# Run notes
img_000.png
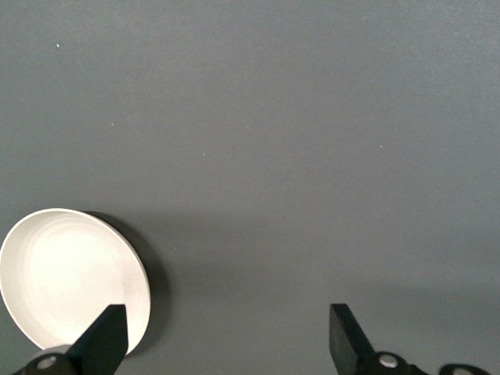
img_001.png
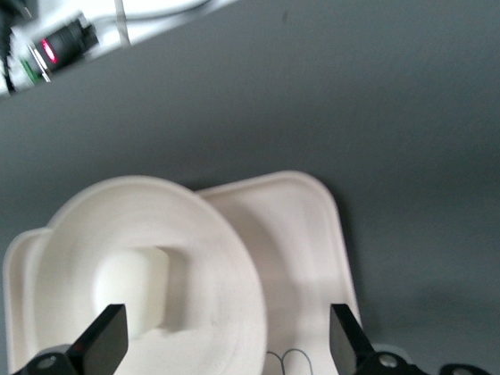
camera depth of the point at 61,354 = 4 inches
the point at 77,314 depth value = 11 inches
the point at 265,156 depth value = 10 inches
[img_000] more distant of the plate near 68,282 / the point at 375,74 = the plate near 68,282
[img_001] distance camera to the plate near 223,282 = 10 inches
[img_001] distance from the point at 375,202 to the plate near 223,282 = 5 inches
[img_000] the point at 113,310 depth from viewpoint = 6 inches
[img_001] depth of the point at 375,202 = 9 inches
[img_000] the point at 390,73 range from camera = 13 inches
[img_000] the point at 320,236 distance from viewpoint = 14 inches
